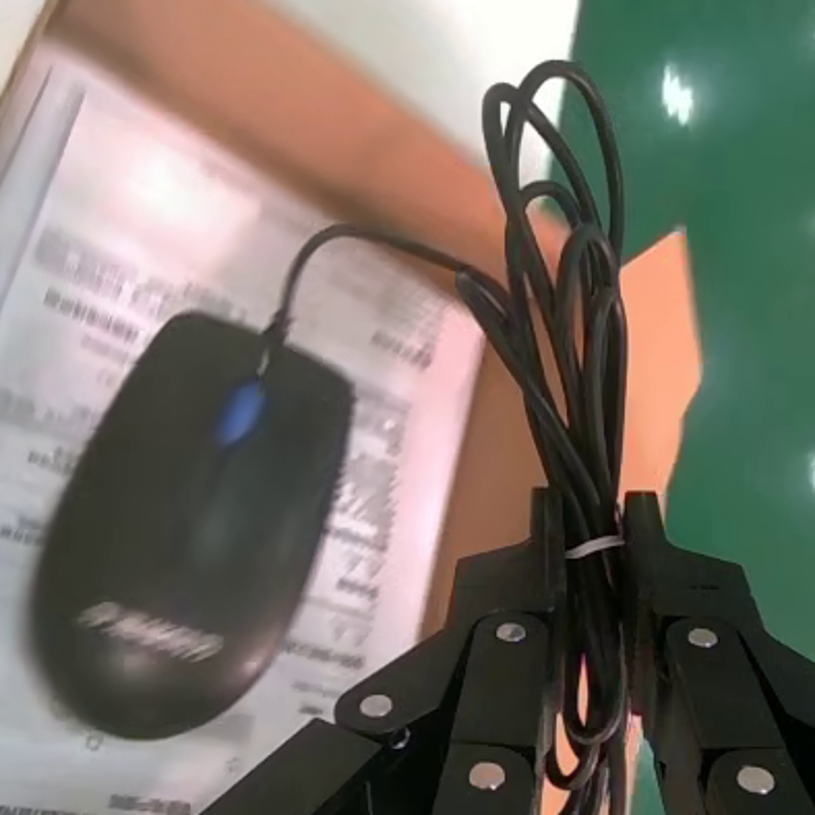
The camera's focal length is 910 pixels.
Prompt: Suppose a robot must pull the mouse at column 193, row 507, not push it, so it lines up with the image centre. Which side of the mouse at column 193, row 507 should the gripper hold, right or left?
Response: right

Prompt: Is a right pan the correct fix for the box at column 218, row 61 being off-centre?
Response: no

